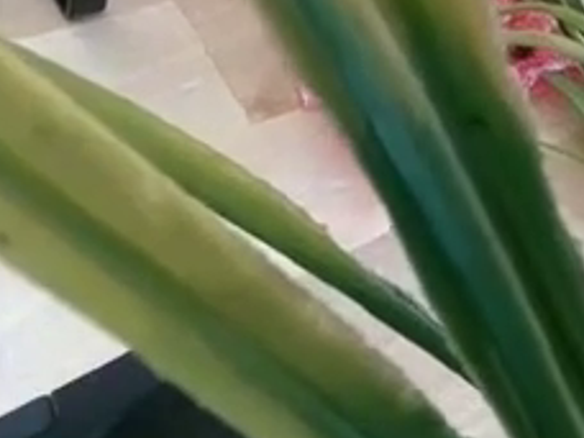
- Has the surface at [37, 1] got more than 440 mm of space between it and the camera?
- nope
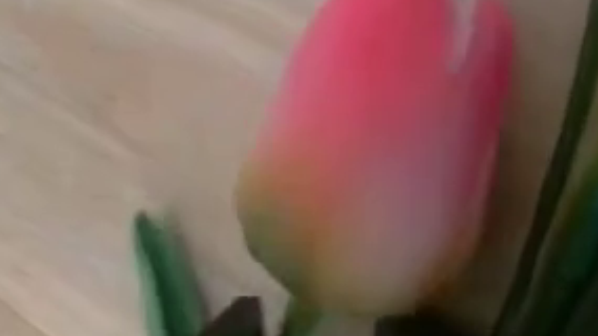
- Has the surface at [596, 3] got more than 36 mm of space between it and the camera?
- yep
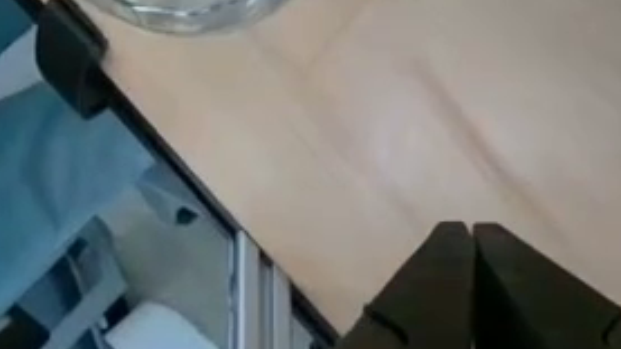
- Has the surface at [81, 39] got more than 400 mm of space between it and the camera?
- nope
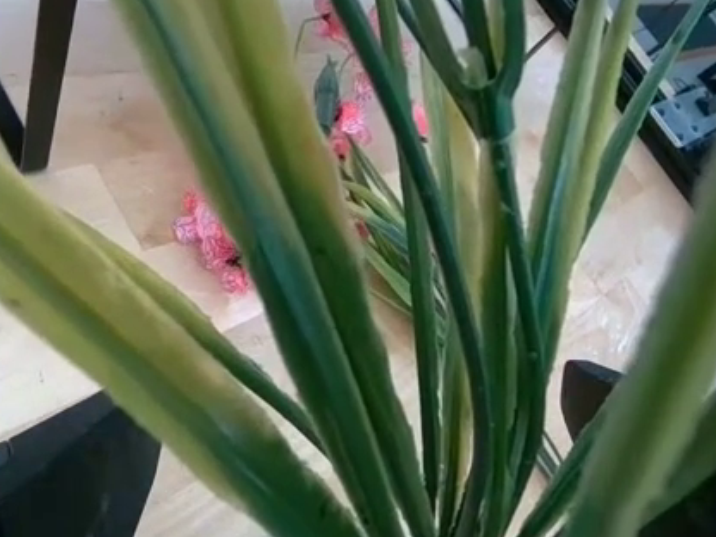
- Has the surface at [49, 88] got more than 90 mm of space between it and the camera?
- yep
